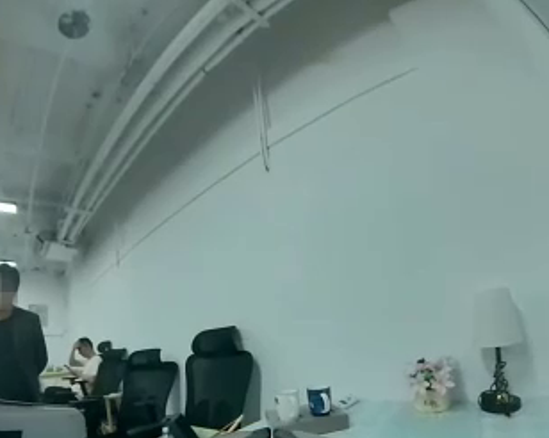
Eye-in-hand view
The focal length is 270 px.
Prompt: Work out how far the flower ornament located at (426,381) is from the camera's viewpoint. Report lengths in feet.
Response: around 2.1 ft

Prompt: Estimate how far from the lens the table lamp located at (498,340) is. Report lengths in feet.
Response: around 1.9 ft

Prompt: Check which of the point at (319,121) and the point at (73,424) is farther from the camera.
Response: the point at (319,121)

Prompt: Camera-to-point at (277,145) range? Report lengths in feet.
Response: around 5.2 ft

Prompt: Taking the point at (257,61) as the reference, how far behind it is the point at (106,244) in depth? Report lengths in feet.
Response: around 4.5 ft

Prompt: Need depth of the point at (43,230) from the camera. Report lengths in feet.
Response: around 11.7 ft

